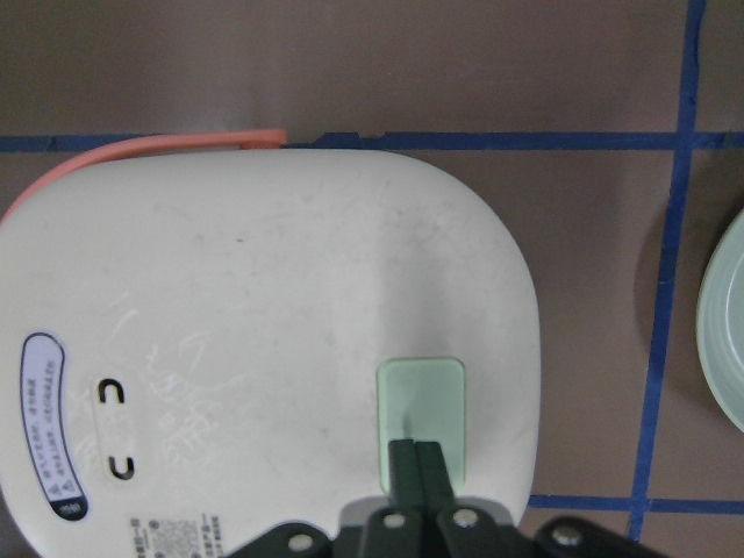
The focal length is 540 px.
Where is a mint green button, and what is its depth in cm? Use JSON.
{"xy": [420, 390], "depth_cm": 15.8}
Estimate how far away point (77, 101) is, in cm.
33.2
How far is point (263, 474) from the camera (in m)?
0.168
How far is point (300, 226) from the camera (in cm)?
15.4
